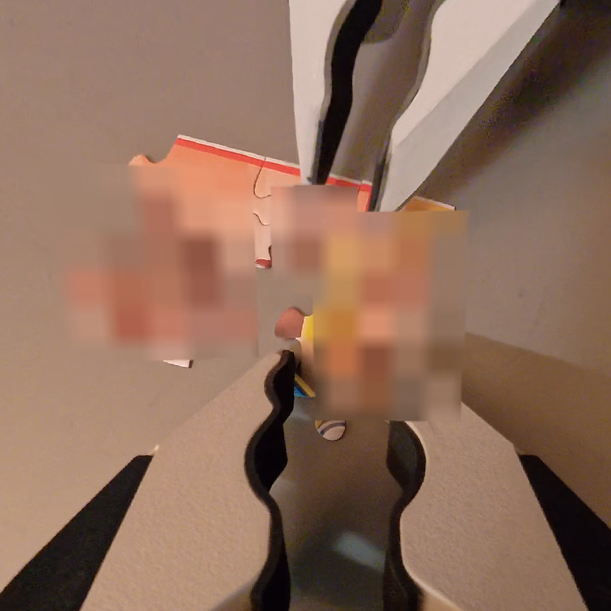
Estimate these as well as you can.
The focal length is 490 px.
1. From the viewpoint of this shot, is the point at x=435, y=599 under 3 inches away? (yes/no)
yes
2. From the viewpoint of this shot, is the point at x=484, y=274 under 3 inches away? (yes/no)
no
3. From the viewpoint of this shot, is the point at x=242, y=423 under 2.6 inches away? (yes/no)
no
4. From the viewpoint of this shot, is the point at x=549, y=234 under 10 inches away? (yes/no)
yes
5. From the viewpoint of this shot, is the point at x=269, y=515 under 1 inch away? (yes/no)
no
